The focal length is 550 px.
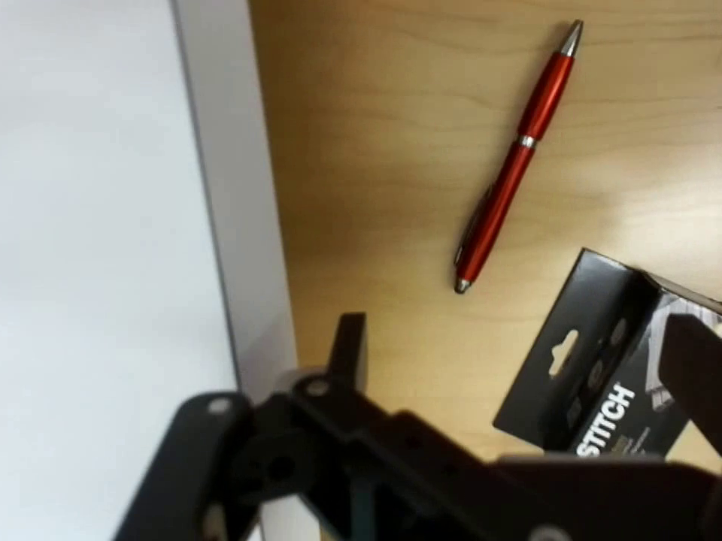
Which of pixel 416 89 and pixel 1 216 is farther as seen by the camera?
pixel 416 89

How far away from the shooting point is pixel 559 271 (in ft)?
0.874

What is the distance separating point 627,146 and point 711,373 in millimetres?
148

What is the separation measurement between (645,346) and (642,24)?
0.141m

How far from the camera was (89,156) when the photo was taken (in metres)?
0.130

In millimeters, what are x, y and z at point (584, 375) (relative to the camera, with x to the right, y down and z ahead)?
(113, 53, 271)

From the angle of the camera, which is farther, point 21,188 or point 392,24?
point 392,24

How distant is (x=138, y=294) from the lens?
0.137 metres

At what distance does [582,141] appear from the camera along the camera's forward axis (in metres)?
0.249

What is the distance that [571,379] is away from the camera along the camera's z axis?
0.276 metres

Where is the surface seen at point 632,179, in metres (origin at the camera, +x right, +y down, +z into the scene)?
(0.126, -0.043, 0.248)

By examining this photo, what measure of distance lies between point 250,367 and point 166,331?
0.022m

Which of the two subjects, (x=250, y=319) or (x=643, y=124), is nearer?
(x=250, y=319)

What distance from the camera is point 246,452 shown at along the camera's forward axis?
10.9 centimetres

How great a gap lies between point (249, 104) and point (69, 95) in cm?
3.9

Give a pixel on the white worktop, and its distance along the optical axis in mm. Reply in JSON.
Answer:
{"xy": [74, 226], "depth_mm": 136}

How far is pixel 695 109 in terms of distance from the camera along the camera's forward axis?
0.769ft

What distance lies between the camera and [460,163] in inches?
10.44
